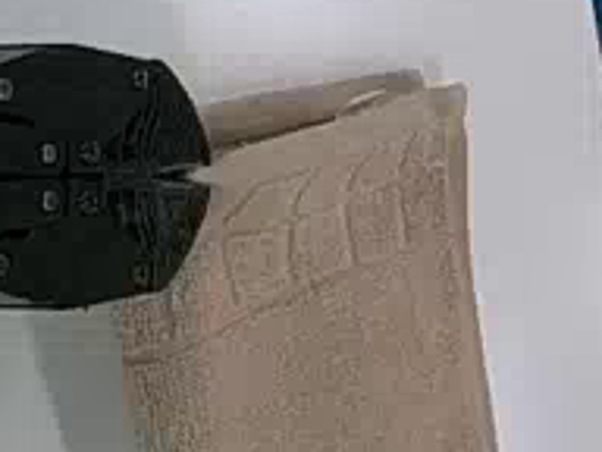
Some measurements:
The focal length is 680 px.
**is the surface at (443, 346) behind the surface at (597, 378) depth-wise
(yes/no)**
No

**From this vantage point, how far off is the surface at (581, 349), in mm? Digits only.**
396

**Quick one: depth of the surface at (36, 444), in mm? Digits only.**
245

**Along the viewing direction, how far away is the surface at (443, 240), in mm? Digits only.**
316

